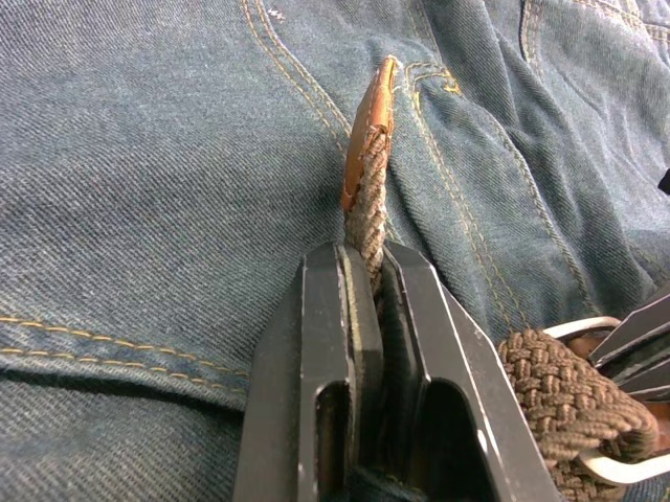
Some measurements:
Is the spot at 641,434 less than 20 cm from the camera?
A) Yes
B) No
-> A
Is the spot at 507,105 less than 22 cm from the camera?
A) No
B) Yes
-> B
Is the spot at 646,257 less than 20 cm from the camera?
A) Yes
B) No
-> A
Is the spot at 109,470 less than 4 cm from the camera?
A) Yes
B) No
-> B
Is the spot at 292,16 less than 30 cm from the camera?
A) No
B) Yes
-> B
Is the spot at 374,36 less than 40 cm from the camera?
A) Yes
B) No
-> A
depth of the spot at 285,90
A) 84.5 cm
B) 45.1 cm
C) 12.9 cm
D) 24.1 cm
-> C
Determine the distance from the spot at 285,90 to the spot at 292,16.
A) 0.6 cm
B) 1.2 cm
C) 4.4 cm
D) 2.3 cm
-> C
